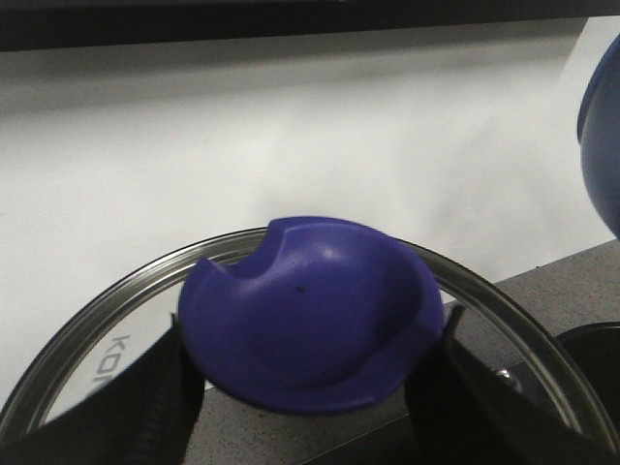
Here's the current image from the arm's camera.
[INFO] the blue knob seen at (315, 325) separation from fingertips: 0.007 meters.
